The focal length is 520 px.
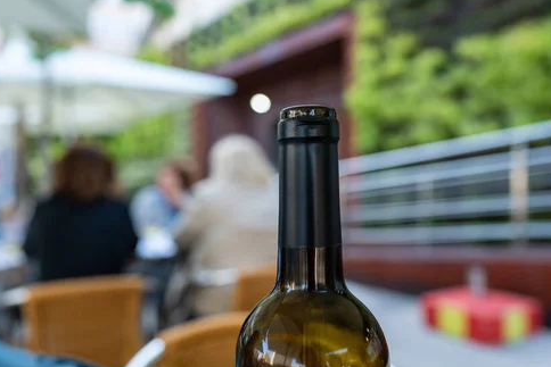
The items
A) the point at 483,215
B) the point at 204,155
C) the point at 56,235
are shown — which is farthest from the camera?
the point at 204,155

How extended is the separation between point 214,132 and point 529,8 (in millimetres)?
6126

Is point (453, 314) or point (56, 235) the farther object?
point (453, 314)

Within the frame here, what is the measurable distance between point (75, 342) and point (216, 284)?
89 cm

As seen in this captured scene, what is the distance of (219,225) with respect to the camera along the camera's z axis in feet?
9.14

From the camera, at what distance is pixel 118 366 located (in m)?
2.25

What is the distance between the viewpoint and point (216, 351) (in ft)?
4.03

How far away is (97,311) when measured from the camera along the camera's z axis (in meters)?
2.06

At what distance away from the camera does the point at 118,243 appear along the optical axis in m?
2.84

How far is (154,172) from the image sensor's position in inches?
452

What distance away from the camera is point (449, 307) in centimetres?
385

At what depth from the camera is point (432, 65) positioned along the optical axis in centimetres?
619

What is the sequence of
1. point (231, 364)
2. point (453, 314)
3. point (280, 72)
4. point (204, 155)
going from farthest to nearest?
point (204, 155) → point (280, 72) → point (453, 314) → point (231, 364)

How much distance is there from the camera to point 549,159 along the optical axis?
165 inches

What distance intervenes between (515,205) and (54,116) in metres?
4.52

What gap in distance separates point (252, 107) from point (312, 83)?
7.62m

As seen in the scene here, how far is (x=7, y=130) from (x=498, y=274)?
8.55m

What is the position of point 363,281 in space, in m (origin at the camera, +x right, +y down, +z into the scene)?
(0.95, 1.06, 5.68)

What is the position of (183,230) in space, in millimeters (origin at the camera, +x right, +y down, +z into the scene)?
(-506, 258, 2864)

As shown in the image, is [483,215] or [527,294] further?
[483,215]

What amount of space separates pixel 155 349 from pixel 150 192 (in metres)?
3.84

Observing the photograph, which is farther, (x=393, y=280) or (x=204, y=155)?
(x=204, y=155)

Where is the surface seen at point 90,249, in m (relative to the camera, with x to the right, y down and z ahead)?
(-0.99, 0.35, 2.76)
